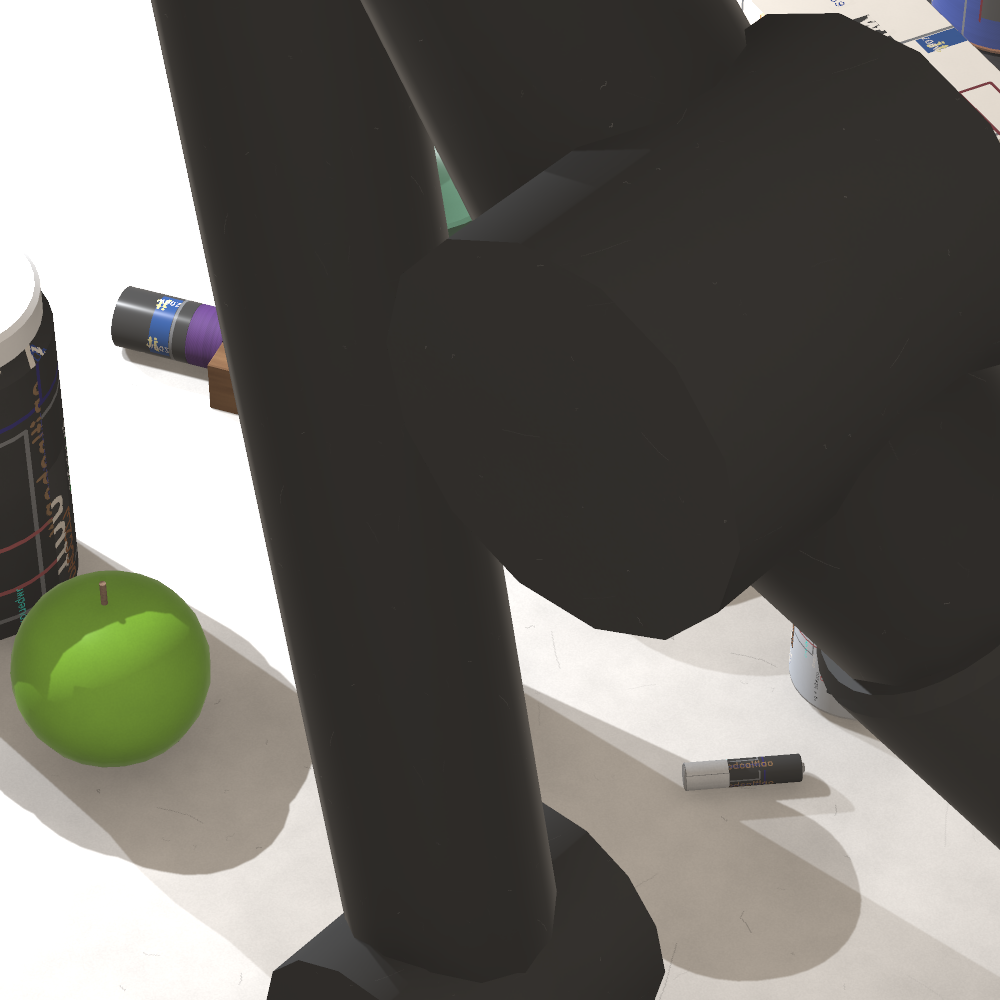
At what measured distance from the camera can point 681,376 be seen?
0.607 m

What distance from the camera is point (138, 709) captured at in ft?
4.427

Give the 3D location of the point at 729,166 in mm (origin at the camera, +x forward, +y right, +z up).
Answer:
(633, 39, 57)

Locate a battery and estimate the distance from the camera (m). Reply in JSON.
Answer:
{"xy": [166, 326], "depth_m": 1.542}

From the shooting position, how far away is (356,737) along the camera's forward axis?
100.6 centimetres

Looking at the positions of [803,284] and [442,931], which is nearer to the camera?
[803,284]

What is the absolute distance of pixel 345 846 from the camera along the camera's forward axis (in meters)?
1.040

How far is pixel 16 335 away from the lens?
1349 millimetres

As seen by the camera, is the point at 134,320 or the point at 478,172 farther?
the point at 134,320

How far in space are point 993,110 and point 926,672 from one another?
70.4 cm

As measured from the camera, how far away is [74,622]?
53.26 inches

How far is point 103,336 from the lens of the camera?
1.571 meters

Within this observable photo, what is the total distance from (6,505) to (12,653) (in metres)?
0.056

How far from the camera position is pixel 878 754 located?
1.397 metres

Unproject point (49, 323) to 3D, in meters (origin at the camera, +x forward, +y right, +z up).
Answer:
(1.376, -0.167, 0.065)

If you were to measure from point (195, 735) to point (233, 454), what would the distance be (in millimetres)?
157

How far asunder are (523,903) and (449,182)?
0.641 m

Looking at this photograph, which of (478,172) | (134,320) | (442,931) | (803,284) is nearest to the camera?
(803,284)
